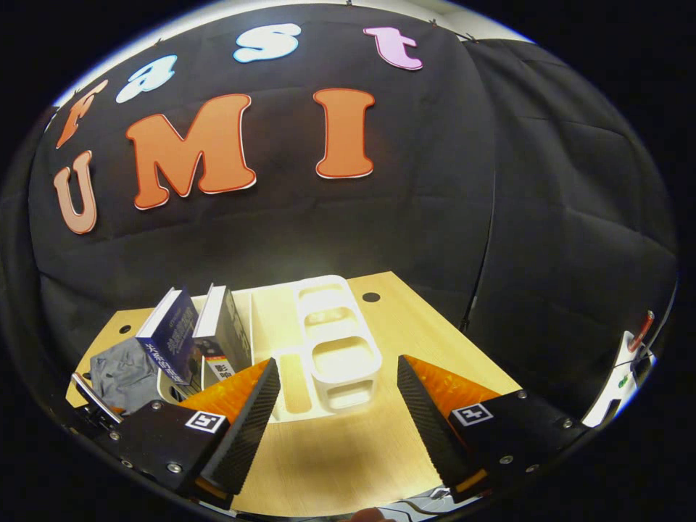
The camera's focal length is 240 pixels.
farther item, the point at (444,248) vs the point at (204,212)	the point at (444,248)
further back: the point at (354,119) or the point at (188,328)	the point at (354,119)
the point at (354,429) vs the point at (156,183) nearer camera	the point at (354,429)
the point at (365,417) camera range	30.6 centimetres
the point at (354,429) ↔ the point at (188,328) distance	33.8 centimetres
